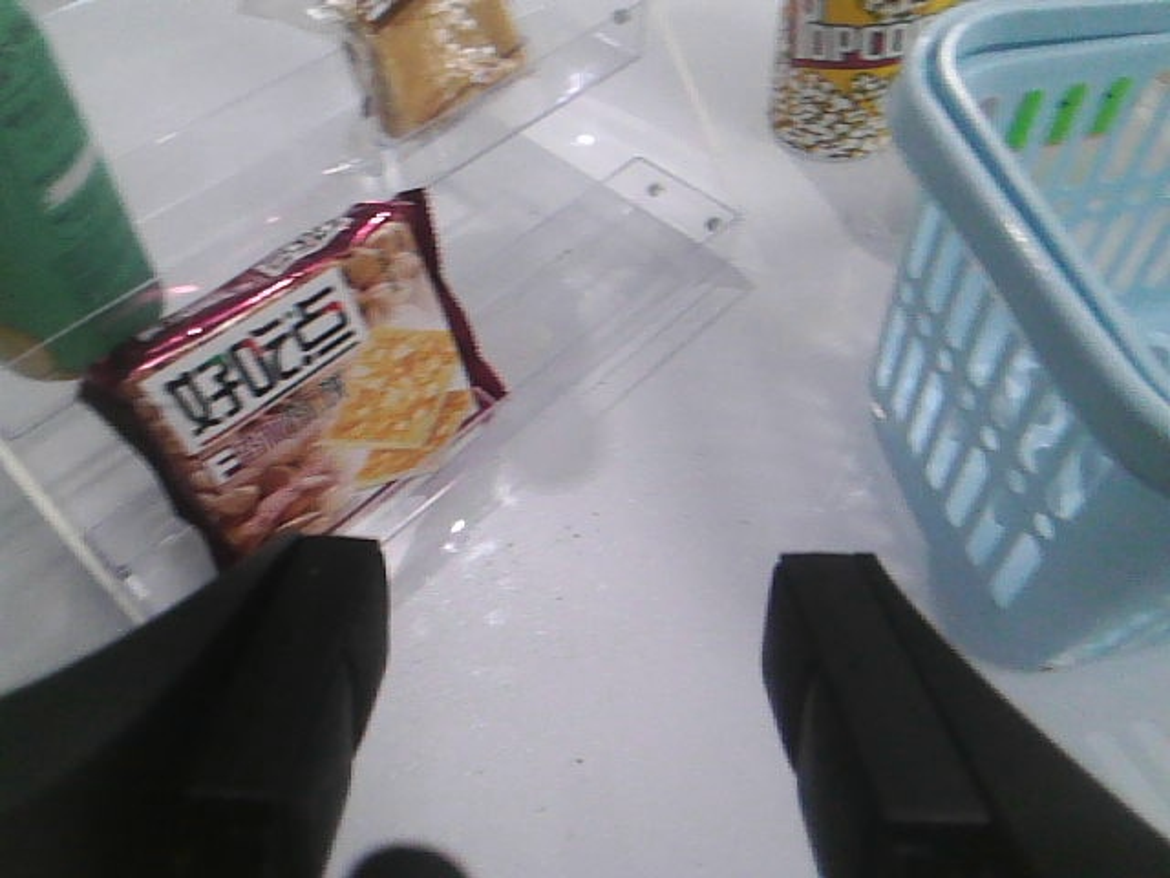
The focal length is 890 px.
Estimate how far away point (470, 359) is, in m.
0.417
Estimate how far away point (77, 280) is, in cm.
31.5
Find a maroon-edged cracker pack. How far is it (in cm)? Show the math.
Pixel: (311, 377)
Opposite edges: (163, 478), (454, 295)
Apparent size = sqrt((454 - 163)**2 + (478 - 295)**2) = 344 px
True size ~ 13.8 cm
Depth = focal length * true size / apparent size = 890 * 13.8 / 344 = 35.7 cm
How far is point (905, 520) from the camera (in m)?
0.416
